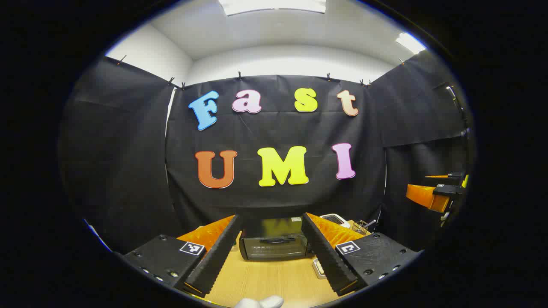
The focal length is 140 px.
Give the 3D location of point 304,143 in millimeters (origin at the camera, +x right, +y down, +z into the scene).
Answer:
(218, -111, 917)

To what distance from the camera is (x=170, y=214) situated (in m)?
0.72

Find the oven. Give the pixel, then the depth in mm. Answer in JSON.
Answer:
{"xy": [274, 244], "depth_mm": 423}

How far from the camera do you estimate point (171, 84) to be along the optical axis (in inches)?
29.72

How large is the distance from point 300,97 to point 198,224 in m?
1.35

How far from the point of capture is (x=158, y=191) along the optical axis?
0.67m

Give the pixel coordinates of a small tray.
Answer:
[315, 267]

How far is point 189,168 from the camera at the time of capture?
83.7 centimetres

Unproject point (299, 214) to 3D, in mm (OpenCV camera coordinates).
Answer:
(181, 436, 830)

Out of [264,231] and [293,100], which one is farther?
[293,100]

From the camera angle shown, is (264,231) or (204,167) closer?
(264,231)

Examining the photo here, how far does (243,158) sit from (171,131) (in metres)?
0.64

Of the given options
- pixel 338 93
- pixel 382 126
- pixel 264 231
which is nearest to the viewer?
pixel 264 231

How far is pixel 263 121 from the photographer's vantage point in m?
0.91

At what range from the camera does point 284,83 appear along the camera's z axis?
0.94 meters

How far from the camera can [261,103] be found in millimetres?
925

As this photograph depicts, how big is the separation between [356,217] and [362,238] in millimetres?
1052

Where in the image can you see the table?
(266, 282)

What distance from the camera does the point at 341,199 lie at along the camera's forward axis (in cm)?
84.4

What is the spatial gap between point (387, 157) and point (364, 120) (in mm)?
368
